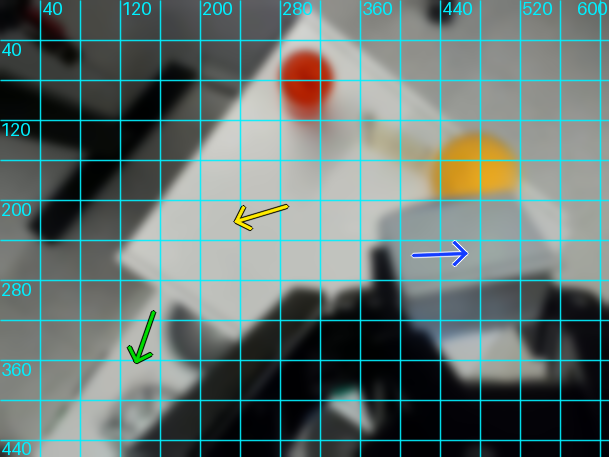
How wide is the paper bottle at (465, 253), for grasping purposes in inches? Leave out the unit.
1.8
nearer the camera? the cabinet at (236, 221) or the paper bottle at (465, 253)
paper bottle
